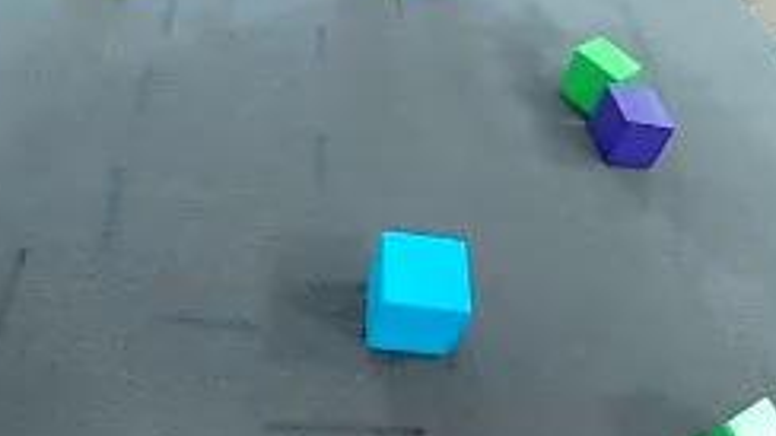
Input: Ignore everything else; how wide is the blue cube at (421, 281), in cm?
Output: 3.4 cm
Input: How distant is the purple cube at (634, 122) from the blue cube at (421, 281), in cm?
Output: 15.7 cm
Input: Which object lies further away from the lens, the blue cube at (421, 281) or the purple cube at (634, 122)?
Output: the purple cube
